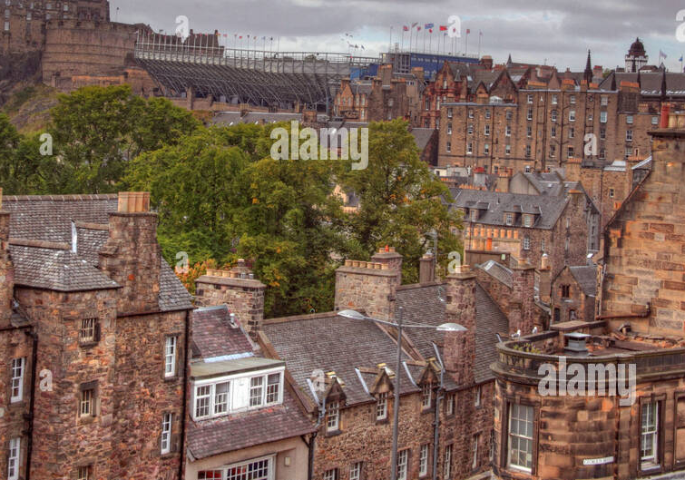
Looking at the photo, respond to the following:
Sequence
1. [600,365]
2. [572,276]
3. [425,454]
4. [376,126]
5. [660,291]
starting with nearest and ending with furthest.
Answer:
1. [600,365]
2. [660,291]
3. [425,454]
4. [376,126]
5. [572,276]

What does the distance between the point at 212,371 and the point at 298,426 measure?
318cm

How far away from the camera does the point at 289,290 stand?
51.9m

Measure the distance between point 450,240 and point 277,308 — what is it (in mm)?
9816

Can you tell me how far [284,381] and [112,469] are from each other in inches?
274

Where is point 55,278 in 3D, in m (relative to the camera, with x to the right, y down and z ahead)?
(-7.14, 0.95, 27.98)

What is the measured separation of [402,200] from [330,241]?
15.3 ft

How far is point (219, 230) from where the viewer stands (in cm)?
5705

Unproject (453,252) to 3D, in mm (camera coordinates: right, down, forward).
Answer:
(5469, 620, 55931)

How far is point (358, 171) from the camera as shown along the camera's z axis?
55.5m

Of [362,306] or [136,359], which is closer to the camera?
[136,359]

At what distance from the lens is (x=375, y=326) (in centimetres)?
4028

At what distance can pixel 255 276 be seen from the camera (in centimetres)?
5096

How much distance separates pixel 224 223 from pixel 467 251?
16.1 m

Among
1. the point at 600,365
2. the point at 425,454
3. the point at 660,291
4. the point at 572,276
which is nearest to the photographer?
the point at 600,365

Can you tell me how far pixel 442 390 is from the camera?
38.7 m

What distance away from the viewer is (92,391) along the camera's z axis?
94.0 ft

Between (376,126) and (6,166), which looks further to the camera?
(6,166)

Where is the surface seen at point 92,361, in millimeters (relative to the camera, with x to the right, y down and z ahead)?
(-6285, 3059, 28422)

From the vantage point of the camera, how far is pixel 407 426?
123ft

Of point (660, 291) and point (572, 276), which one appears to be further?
point (572, 276)

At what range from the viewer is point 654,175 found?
31.9m

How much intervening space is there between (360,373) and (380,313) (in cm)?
431
